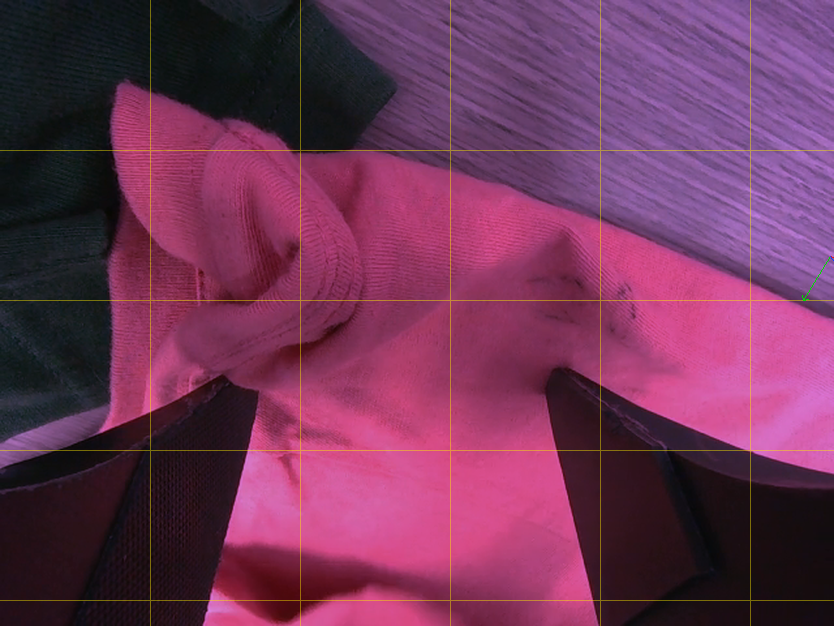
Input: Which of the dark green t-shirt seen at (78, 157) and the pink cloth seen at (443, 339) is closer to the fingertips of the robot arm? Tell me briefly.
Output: Should be the pink cloth.
